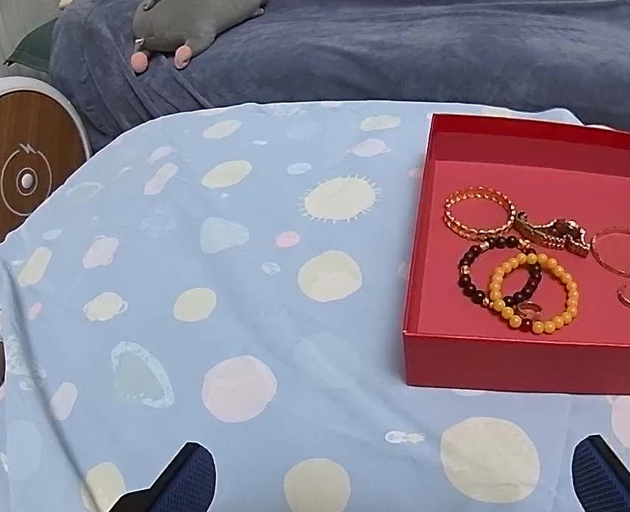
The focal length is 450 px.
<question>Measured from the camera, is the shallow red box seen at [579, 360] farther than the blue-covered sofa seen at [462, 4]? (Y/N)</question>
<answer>N</answer>
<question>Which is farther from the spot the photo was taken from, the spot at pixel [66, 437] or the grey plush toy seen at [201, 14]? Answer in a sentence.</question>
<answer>Measured from the camera, the farther of the spot at pixel [66, 437] and the grey plush toy seen at [201, 14] is the grey plush toy seen at [201, 14].</answer>
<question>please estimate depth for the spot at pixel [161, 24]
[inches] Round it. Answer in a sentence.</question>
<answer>The z-distance from the camera to the spot at pixel [161, 24] is 39 in.</answer>
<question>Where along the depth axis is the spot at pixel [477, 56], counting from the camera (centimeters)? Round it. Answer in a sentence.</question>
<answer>From the viewpoint of this photo, the spot at pixel [477, 56] is 81 cm away.</answer>
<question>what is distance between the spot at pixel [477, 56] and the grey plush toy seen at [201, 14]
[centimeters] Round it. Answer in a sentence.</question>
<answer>distance from the spot at pixel [477, 56] to the grey plush toy seen at [201, 14] is roughly 68 cm</answer>
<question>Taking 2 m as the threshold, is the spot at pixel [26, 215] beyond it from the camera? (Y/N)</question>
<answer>N</answer>
